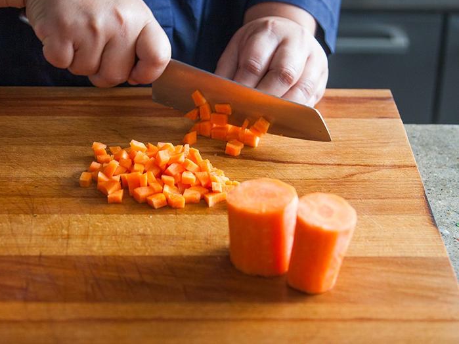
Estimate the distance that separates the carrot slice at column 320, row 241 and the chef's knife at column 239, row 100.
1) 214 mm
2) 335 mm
1
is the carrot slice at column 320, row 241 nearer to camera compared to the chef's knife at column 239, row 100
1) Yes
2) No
1
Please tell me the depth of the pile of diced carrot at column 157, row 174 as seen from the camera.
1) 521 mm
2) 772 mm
2
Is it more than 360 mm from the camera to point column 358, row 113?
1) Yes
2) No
1
